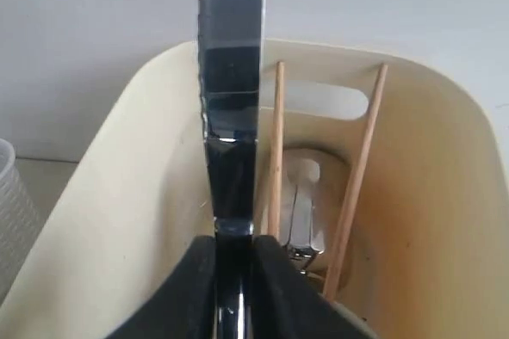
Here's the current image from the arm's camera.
depth to the tall cream plastic bin located at 121,192	0.223 meters.
the tall cream plastic bin located at 121,192 sideways distance from gripper	Left 0.058 meters.
